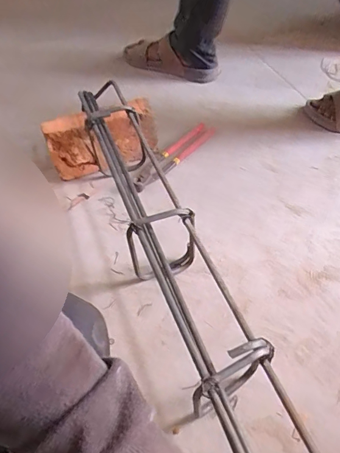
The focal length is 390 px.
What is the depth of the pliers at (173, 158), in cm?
75.4
